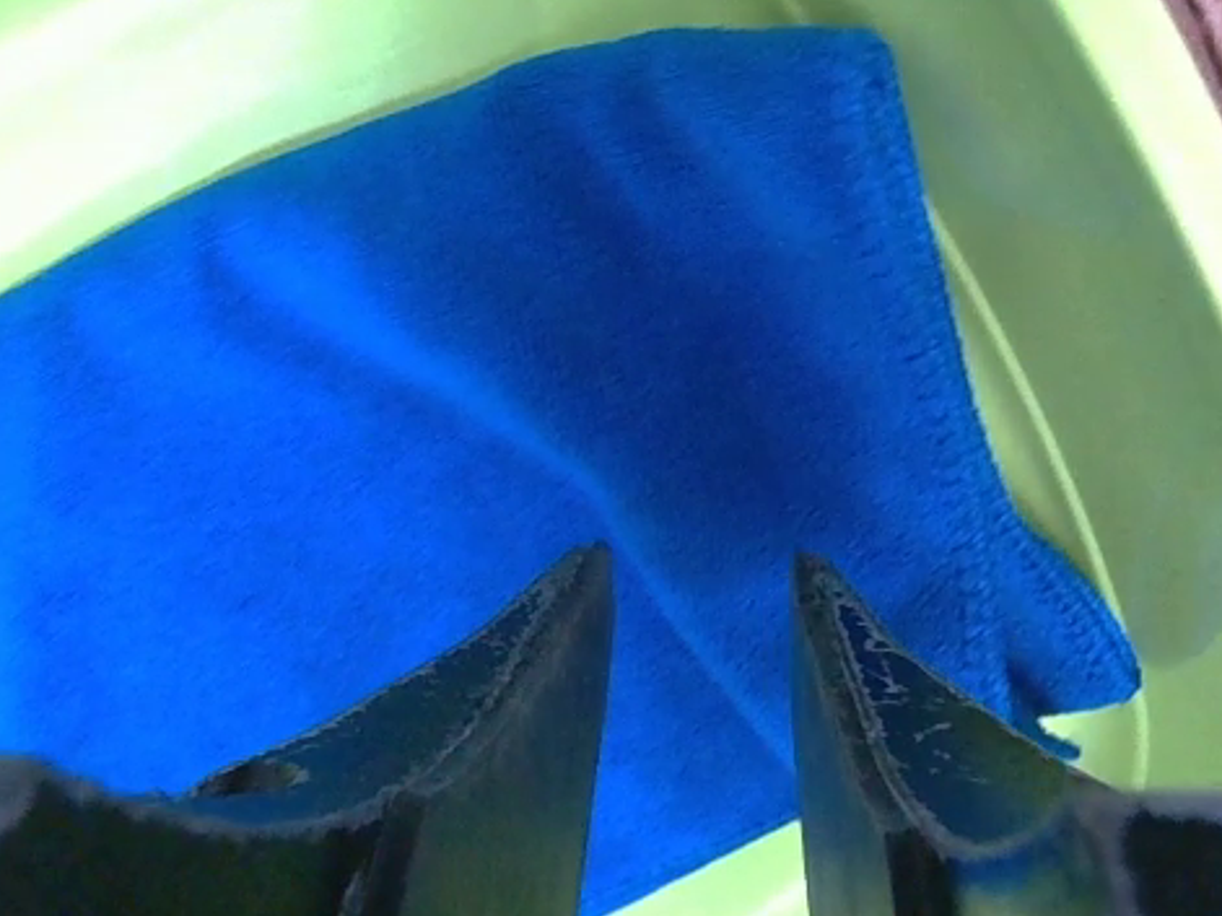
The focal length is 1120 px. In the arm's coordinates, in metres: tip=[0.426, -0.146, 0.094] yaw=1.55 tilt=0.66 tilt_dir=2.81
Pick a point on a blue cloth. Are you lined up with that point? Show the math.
Blue cloth: at (543, 323)
Going straight down, the gripper lands at: (661, 500)
Gap right in the picture ≈ -0.018 m
Gap up in the picture ≈ 0.029 m
Picture right, in the arm's axes = (cos(yaw), sin(yaw)) = (cos(1.55), sin(1.55)) = (0.021, 1.000)
Picture up, in the arm's axes = (-sin(yaw), cos(yaw)) = (-1.000, 0.021)
Move = gap right × picture right + gap up × picture up = -0.018 × (0.021, 1.000) + 0.029 × (-1.000, 0.021) = (-0.029, -0.017) m
Goal = tip + move = (0.426, -0.146) + (-0.029, -0.017) = (0.397, -0.163) m
Length of the move = √((-0.029)² + (-0.017)²) = 0.034 m
Lined up (within 0.02 m)? 0.034 ≥ 0.02, so no
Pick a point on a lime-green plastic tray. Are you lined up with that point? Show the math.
Lime-green plastic tray: at (9, 11)
Going straight down, the gripper lands at: (661, 500)
Gap right in the picture ≈ -0.086 m
Gap up in the picture ≈ 0.071 m
Picture right, in the arm's axes = (cos(yaw), sin(yaw)) = (cos(1.55), sin(1.55)) = (0.021, 1.000)
Picture up, in the arm's axes = (-sin(yaw), cos(yaw)) = (-1.000, 0.021)
Move = gap right × picture right + gap up × picture up = -0.086 × (0.021, 1.000) + 0.071 × (-1.000, 0.021) = (-0.073, -0.085) m
Goal = tip + move = (0.426, -0.146) + (-0.073, -0.085) = (0.353, -0.231) m
Length of the move = √((-0.073)² + (-0.085)²) = 0.112 m
Lined up (within 0.02 m)? 0.112 ≥ 0.02, so no
